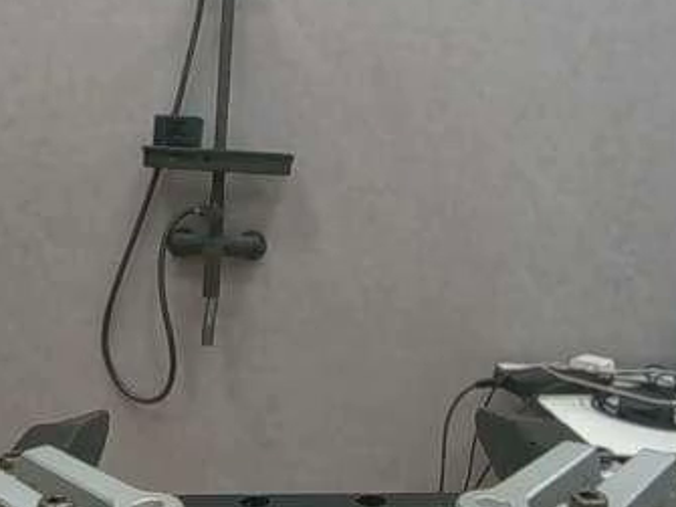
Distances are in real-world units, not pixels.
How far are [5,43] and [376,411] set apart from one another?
104.6 cm

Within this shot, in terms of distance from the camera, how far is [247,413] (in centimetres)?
162.1

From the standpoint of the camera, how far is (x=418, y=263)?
161.7 centimetres

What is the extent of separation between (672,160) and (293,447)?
0.949 m

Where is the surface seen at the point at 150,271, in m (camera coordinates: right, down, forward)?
(-0.378, 0.037, 1.573)

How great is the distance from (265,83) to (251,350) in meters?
0.534

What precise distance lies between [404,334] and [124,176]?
64.5cm

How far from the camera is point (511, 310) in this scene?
5.393 feet

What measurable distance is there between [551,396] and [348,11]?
0.807m

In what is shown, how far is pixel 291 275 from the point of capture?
5.243 feet

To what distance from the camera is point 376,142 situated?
5.194ft

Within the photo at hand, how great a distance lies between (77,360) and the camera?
5.181ft

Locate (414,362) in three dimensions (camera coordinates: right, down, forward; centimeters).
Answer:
(15.2, 22.1, 163.9)

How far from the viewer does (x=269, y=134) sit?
1564mm

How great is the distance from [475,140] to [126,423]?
35.60 inches

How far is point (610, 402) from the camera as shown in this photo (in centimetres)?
135.4

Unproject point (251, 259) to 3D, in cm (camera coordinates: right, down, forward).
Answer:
(-17.3, 1.2, 156.7)

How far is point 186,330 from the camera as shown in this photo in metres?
1.589
